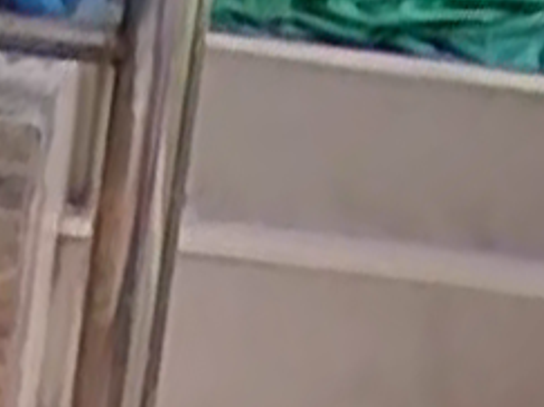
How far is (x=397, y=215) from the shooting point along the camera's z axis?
2.018 m

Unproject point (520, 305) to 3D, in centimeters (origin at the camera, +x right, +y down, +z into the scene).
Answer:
(27.3, 11.3, 200.9)

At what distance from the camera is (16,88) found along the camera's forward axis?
1023 millimetres

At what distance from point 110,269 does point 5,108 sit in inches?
4.84

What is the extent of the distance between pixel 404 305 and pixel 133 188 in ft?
3.082

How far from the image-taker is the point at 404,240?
2010 mm

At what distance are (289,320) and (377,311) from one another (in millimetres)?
131

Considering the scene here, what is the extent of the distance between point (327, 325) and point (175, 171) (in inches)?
32.13

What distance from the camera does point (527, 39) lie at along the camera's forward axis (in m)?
2.518

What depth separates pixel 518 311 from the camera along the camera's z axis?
6.560 ft

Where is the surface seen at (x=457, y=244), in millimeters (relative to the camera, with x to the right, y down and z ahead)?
(210, 47, 2058)

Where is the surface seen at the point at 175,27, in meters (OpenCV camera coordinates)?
(-0.056, -0.103, 1.040)

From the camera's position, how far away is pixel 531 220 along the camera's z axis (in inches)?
84.41

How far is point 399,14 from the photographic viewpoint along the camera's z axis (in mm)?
2475

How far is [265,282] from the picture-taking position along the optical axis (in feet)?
5.987

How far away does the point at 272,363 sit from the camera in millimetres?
1758
